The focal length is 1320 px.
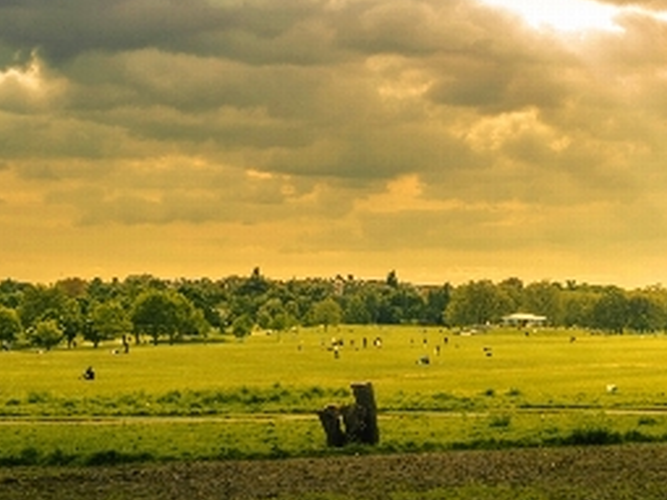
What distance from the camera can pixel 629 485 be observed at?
26.2 m

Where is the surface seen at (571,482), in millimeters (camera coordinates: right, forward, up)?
(4947, 26884, -4829)

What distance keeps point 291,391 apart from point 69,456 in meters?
25.7

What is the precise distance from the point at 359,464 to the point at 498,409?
1832 centimetres

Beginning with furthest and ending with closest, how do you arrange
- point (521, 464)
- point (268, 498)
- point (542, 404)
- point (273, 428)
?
point (542, 404), point (273, 428), point (521, 464), point (268, 498)

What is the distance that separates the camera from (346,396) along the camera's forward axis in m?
58.3

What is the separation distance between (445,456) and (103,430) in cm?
1248

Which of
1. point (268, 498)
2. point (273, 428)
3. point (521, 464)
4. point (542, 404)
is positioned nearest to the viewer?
point (268, 498)

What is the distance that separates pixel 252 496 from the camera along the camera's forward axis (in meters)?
26.3

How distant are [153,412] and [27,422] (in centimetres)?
494

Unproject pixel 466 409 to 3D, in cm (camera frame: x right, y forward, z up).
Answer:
(504, 4892, -595)

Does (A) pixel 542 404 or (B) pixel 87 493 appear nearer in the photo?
(B) pixel 87 493

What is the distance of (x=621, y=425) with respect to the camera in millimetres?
38652

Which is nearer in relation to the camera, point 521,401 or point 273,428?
point 273,428

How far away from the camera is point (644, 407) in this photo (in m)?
48.7

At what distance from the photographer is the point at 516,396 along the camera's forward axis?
189 feet

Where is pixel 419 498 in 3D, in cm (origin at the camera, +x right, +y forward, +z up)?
(169, 2508, -472)

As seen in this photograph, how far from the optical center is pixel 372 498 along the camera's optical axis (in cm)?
2533

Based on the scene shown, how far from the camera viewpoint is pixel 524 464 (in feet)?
99.7

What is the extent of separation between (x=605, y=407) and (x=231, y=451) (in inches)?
805

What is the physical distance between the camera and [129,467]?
32.4 meters

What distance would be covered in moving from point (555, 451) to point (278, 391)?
2510 centimetres

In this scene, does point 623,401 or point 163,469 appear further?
point 623,401
